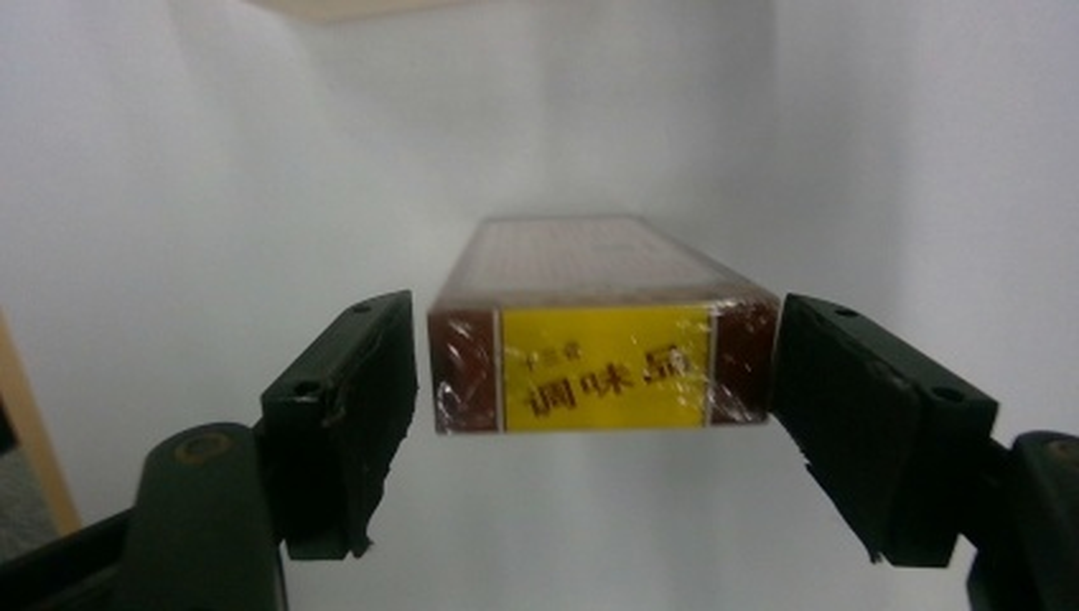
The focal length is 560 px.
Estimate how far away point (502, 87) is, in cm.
19.4
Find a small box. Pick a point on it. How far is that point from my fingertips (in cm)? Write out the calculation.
Where the fingertips would meet: at (582, 337), depth ≈ 11.2 cm
Small box: at (606, 344), depth ≈ 9.3 cm
Forward = object depth − fingertip depth = 9.3 − 11.2 = -1.9 cm
Right of the fingertips ≈ 0.3 cm
Down from the fingertips ≈ 0.0 cm
Distance = √(forward² + right² + down²) = √((-1.9)² + 0.3² + 0.0²) = 1.9 cm
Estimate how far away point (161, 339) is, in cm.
21.4
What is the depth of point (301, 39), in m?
0.19
